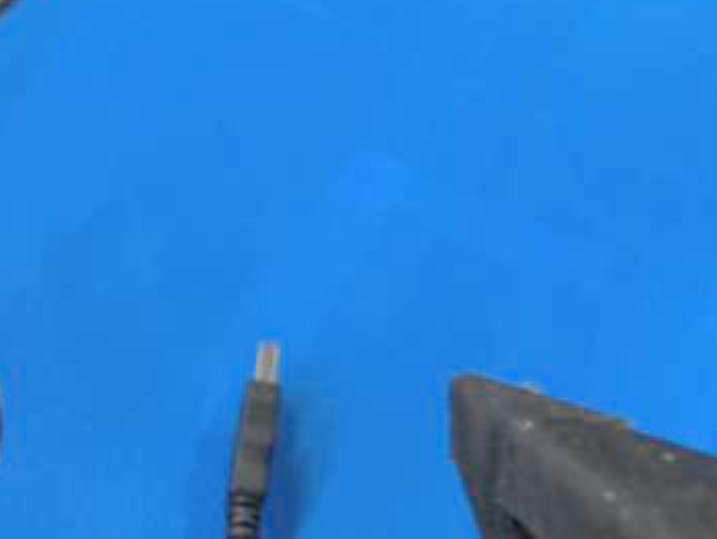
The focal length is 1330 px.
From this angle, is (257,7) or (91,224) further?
(257,7)

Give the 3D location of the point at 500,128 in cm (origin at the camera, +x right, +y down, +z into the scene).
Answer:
(3.9, -3.9, 37.7)

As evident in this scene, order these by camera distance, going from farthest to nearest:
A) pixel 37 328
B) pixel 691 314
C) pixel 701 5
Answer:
pixel 701 5
pixel 691 314
pixel 37 328

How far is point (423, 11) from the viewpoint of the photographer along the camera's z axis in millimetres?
408

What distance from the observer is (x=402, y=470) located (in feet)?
0.954

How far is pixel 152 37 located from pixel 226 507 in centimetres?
15.8

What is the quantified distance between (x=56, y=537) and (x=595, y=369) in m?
0.135

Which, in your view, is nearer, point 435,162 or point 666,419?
point 666,419

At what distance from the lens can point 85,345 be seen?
0.972ft

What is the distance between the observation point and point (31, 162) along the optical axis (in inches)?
13.07

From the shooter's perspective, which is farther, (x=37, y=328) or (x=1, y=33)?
(x=1, y=33)

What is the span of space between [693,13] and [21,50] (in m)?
0.211

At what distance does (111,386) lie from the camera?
0.290 metres

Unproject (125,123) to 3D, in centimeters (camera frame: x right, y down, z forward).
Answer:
(-6.1, -3.8, 34.8)

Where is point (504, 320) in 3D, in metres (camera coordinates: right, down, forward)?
(0.035, 0.013, 0.327)

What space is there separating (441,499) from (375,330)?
48 mm

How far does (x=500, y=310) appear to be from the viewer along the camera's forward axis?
329 millimetres

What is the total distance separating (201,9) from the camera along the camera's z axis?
15.27 inches

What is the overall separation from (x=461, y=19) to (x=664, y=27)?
2.58 inches

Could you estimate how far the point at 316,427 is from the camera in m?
0.294

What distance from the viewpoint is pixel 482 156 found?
1.203ft

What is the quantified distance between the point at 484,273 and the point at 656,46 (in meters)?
0.121

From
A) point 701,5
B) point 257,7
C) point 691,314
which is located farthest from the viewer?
point 701,5
